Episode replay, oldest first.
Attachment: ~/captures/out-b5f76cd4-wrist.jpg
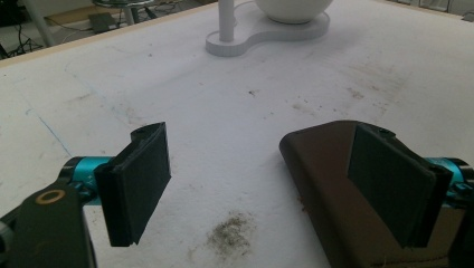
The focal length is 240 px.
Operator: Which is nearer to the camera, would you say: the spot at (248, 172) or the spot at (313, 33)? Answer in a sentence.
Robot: Out of the spot at (248, 172) and the spot at (313, 33), closest to the camera is the spot at (248, 172).
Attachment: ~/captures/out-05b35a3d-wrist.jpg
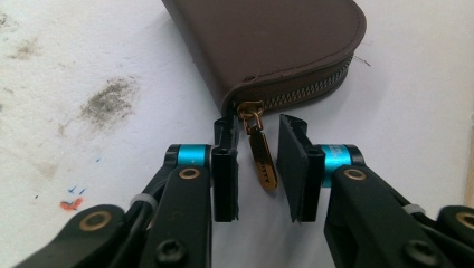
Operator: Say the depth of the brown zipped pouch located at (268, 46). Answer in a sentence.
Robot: The z-distance from the camera to the brown zipped pouch located at (268, 46) is 0.109m.
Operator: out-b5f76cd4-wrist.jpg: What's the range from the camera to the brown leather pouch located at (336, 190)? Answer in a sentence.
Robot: The brown leather pouch located at (336, 190) appears at a camera distance of 0.145m.
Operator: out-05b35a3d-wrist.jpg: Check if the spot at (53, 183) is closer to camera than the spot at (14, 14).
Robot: yes
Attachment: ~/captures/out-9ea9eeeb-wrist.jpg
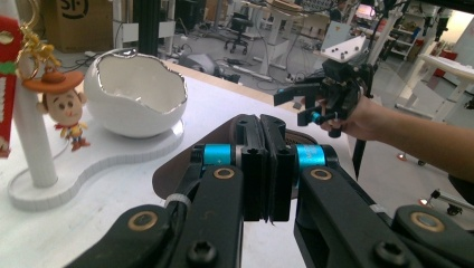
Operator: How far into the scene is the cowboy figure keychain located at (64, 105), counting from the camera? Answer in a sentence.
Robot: The cowboy figure keychain located at (64, 105) lies at roughly 0.204m from the camera.
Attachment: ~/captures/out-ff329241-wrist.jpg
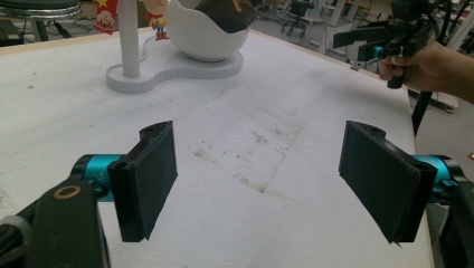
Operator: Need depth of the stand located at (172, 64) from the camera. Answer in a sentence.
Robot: The distance from the camera to the stand located at (172, 64) is 0.359m.
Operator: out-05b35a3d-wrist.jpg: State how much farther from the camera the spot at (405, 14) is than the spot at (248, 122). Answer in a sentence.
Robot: The difference in camera distance, the spot at (405, 14) minus the spot at (248, 122), is 0.055m.
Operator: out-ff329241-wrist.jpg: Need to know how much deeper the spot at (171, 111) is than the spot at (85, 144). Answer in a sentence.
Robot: Seen from the camera, the spot at (171, 111) lies further off than the spot at (85, 144) by about 0.067m.
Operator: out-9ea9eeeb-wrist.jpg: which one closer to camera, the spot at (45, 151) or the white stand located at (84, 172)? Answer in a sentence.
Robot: In the depth comparison of the spot at (45, 151) and the white stand located at (84, 172), the closer one is the spot at (45, 151).
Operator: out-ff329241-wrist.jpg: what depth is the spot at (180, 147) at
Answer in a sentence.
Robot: The spot at (180, 147) has a depth from the camera of 0.239m.
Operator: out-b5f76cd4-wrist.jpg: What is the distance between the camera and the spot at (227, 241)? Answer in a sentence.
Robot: The spot at (227, 241) is at a depth of 0.147m.
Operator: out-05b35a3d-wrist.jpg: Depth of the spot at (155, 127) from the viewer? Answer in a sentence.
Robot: Looking through the camera, the spot at (155, 127) is about 0.121m away.
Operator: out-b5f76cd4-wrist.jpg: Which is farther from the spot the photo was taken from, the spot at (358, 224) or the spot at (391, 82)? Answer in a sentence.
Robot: Out of the spot at (358, 224) and the spot at (391, 82), the one further from the camera is the spot at (391, 82).
